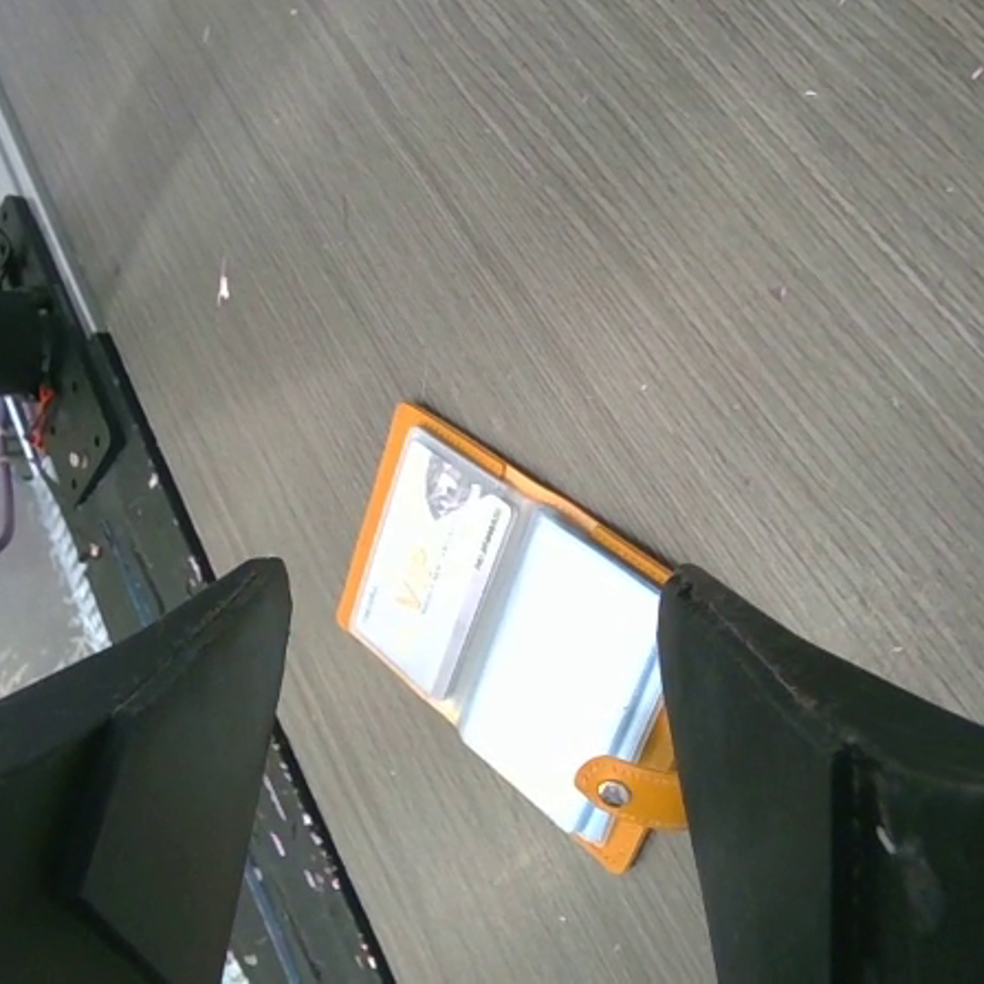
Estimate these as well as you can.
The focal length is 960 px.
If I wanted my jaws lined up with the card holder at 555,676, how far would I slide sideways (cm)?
From here, 2.7 centimeters to the right.
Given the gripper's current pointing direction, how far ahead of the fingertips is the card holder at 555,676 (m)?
0.069 meters.
